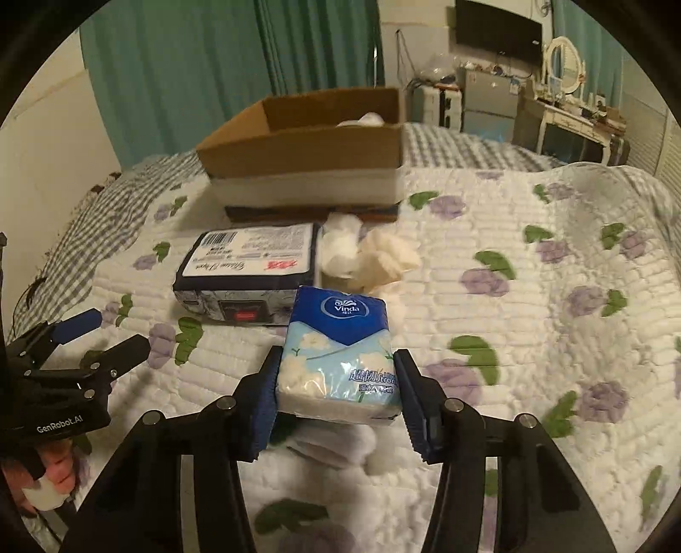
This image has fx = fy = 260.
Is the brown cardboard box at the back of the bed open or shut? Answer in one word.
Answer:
Open
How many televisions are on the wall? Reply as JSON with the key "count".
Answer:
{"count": 1}
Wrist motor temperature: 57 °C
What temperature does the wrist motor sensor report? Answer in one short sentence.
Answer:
The wrist motor temperature is 57 °C.
How far does the blue Vinda tissue pack at column 338, row 349 sit from the large dark tissue pack at column 248, row 272 in mm? Answer in JSON.
Answer:
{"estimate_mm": 103}
600 mm: is the surface at column 380, row 226 farther than that from the camera? Answer in JSON.
Answer:
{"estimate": false}
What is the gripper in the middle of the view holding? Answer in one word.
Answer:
Tissues
